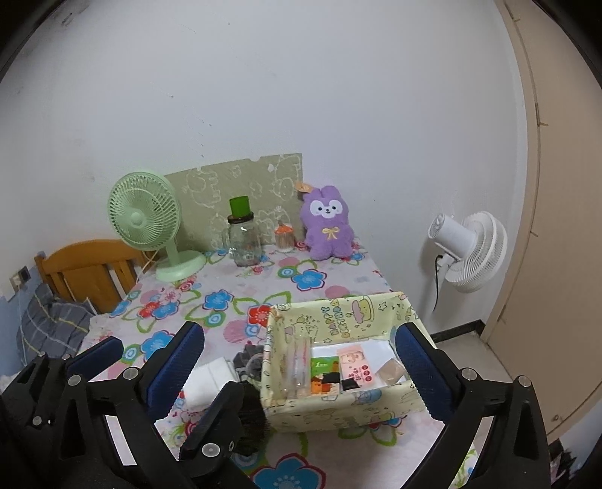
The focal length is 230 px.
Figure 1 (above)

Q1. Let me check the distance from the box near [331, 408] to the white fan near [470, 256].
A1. Roughly 667 mm.

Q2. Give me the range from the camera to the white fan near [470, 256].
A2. Somewhere near 587 mm.

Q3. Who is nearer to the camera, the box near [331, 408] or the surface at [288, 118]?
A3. The closer one is the box near [331, 408].

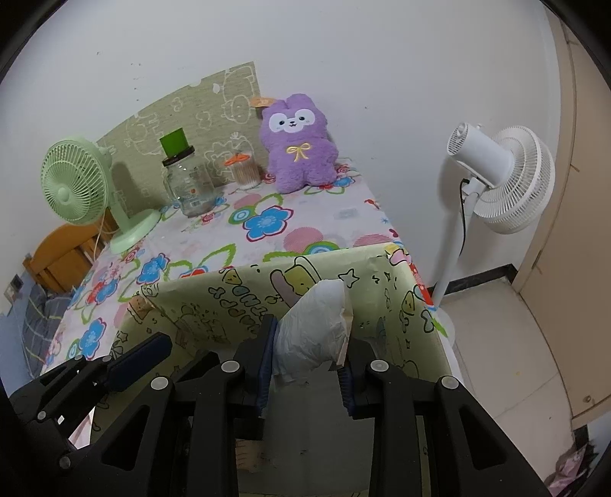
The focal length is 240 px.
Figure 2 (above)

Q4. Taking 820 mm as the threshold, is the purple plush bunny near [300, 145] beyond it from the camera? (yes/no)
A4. no

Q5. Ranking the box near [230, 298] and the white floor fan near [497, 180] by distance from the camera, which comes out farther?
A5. The white floor fan is further.

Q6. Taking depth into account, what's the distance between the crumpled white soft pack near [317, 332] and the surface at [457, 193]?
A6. They're about 750 mm apart.

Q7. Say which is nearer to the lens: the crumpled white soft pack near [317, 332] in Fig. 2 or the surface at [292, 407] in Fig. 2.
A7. The closer one is the crumpled white soft pack near [317, 332] in Fig. 2.

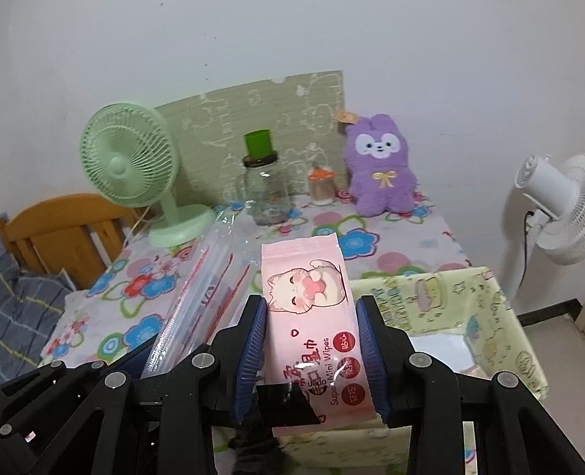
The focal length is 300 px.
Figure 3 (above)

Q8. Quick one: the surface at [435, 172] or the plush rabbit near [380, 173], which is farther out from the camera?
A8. It would be the surface at [435, 172].

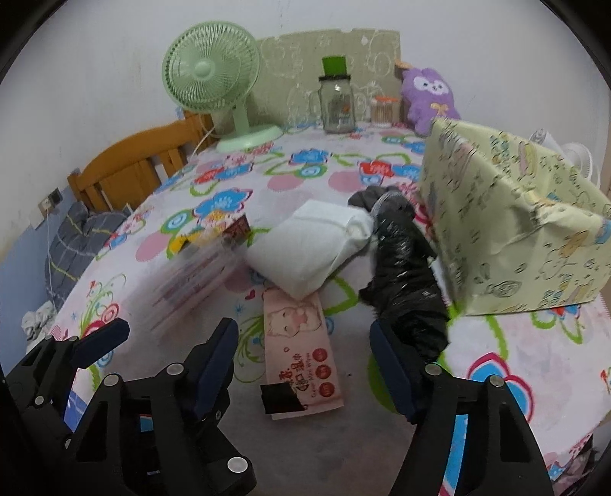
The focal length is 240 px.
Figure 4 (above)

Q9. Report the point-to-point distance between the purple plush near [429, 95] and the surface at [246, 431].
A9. Best guess: 631 mm.

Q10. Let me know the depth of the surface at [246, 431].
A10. About 106 mm.

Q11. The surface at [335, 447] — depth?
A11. It's 95 mm away.

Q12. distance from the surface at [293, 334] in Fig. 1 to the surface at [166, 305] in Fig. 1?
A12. Roughly 355 mm.

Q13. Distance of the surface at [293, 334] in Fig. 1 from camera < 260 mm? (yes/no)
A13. no

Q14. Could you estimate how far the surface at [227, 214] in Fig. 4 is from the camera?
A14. Roughly 221 mm from the viewpoint.

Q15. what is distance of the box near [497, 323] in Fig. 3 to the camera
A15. Roughly 213 mm.

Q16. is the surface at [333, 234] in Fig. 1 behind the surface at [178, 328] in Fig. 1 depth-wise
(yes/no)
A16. yes

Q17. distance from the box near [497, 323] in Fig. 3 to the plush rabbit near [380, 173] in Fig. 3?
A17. Just about 387 mm.

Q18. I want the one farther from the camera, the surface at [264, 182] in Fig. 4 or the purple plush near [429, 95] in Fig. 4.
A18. I'd go with the purple plush near [429, 95] in Fig. 4.

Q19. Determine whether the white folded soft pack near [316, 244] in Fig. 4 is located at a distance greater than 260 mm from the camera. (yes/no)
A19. no

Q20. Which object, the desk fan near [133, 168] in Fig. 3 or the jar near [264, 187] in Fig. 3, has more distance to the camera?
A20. That's the jar.

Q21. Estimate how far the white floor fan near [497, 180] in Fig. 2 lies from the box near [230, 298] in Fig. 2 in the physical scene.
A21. Best guess: 574 mm.

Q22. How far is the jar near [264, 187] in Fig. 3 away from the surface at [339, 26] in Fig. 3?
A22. Estimated: 385 mm.

